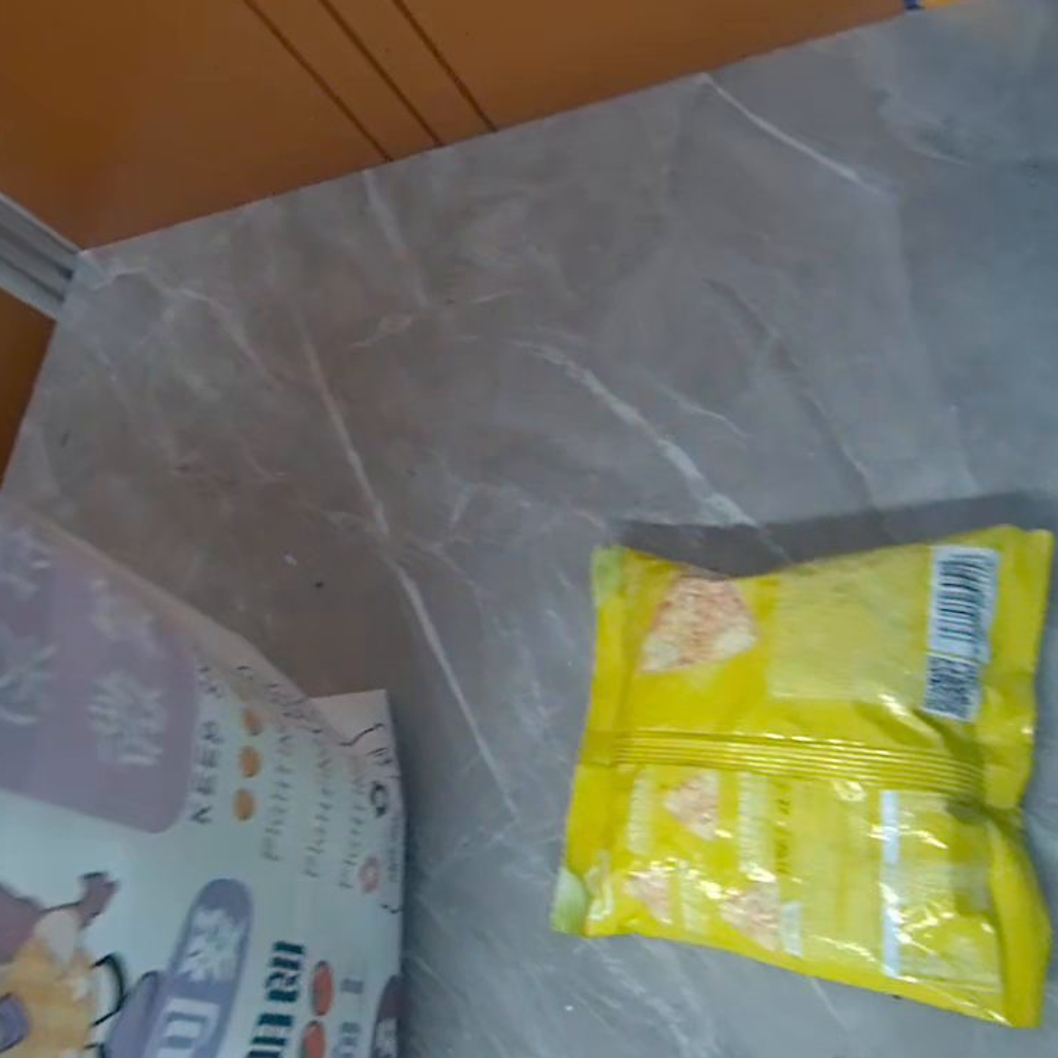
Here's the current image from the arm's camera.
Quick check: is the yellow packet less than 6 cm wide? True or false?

False

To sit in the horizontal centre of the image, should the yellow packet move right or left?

Left

